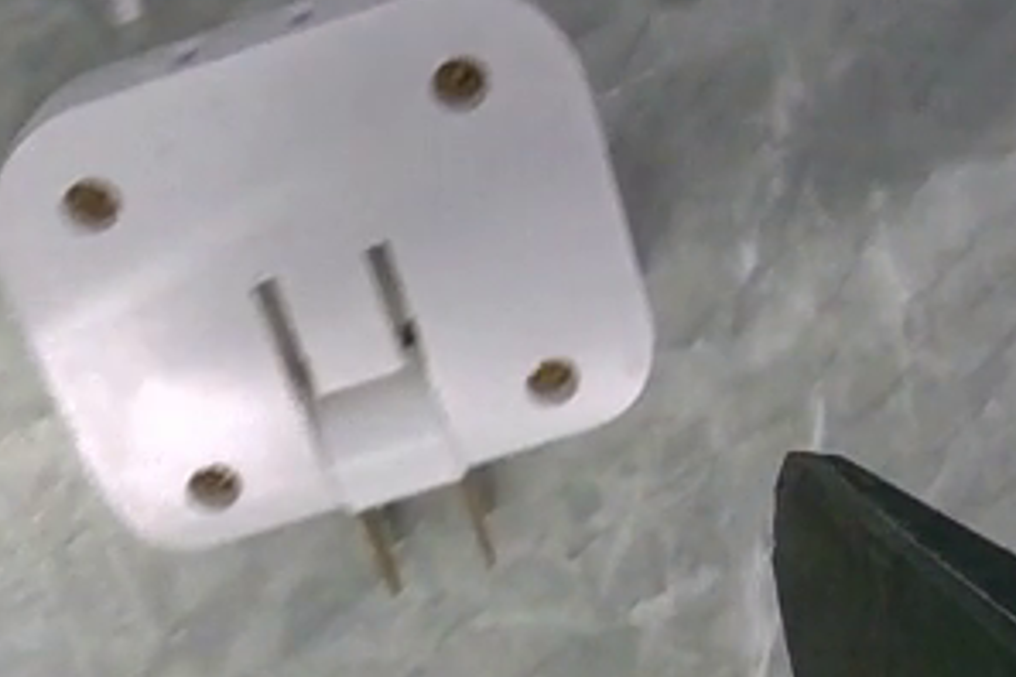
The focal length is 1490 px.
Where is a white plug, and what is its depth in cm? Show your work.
Pixel: (323, 254)
Edges: (48, 396), (622, 201)
Size in pixels = √((622 − 48)² + (396 − 201)²) = 606 px
Actual size ≈ 6.6 cm
Depth = focal length × actual size / size in pixels = 1490 × 6.6 / 606 = 16.2 cm
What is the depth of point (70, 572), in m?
0.191
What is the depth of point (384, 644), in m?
0.199
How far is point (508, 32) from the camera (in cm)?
15.1
